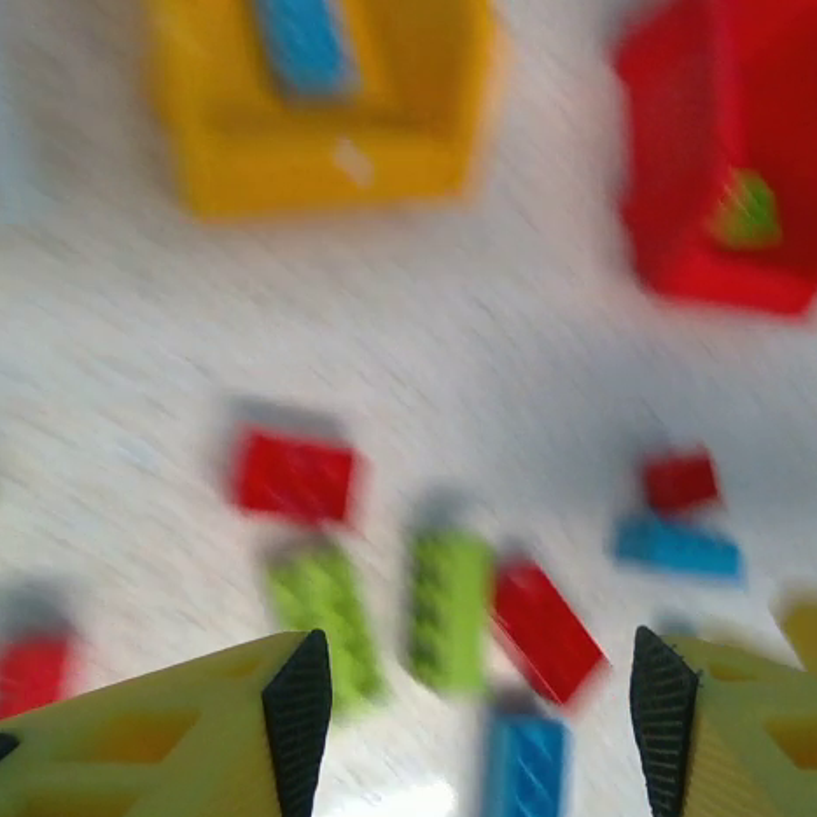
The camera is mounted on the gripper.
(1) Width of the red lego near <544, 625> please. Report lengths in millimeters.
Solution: 34 millimeters
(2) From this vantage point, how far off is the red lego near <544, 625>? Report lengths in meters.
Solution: 0.303 meters
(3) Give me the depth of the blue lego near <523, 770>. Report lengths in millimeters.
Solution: 292 millimeters
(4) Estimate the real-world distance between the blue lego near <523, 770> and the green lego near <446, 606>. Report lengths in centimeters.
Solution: 8.6 centimeters
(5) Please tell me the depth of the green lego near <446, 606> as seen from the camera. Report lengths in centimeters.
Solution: 27.1 centimeters
